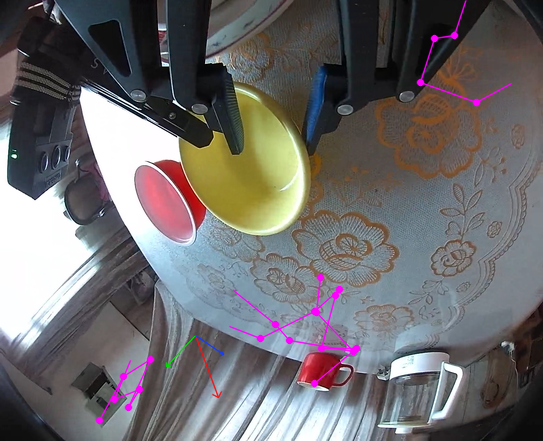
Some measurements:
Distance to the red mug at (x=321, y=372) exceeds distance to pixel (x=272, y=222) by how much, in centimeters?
~17.3 centimetres
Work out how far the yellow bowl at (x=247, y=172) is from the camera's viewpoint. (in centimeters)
~18.3 centimetres
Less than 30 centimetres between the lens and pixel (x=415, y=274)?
yes
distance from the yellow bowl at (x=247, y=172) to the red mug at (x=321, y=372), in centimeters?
~43.9 centimetres
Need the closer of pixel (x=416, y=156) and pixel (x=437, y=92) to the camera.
pixel (x=437, y=92)
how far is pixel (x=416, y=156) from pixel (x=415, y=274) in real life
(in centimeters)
~13.4 centimetres
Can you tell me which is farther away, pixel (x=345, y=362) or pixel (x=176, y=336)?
pixel (x=176, y=336)
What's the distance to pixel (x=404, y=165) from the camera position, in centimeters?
~13.8 centimetres
